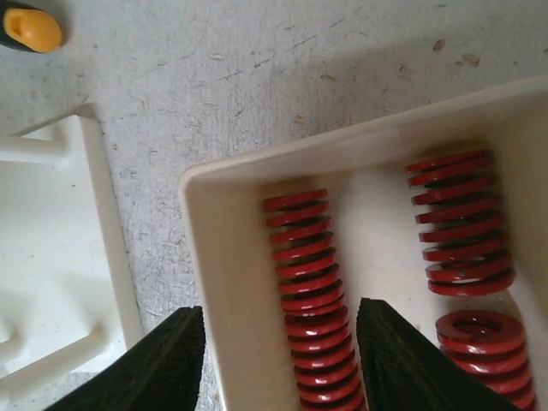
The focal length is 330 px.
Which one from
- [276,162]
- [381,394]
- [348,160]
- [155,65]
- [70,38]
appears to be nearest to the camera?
[381,394]

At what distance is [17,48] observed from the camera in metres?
0.21

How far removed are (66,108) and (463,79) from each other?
229 millimetres

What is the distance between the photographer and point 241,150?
0.575 ft

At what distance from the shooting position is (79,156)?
0.645ft

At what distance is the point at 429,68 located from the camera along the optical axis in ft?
0.47

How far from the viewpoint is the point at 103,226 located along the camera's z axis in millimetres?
196

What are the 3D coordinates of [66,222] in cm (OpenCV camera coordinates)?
(-12.7, 1.1, 20.3)

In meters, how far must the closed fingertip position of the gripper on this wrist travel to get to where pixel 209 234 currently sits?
0.04

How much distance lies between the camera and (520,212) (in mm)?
113

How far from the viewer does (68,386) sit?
213 mm

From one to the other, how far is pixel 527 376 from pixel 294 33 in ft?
0.55

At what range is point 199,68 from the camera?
0.18 metres

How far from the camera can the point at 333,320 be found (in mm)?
138

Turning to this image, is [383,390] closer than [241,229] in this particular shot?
Yes

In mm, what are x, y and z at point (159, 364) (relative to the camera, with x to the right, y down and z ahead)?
(-21, 29, 61)

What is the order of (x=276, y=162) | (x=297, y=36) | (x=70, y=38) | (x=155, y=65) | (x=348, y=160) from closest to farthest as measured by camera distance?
(x=276, y=162), (x=348, y=160), (x=297, y=36), (x=155, y=65), (x=70, y=38)

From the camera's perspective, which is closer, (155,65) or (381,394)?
(381,394)

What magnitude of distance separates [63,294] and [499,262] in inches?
9.17

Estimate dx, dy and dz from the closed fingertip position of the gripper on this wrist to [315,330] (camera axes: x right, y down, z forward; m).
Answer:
(0.017, 0.019, 0.041)

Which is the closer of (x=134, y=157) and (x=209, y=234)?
(x=209, y=234)

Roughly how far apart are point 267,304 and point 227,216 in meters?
0.05

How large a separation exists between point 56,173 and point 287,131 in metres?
0.15

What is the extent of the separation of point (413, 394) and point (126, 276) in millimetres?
184

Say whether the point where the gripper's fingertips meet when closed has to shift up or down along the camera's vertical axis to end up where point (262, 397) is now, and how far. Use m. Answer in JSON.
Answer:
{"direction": "down", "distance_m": 0.042}

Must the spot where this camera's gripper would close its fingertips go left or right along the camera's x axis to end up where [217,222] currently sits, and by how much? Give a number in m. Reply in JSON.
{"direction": "left", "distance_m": 0.020}

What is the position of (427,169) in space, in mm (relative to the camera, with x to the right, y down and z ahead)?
(58, -13, 124)
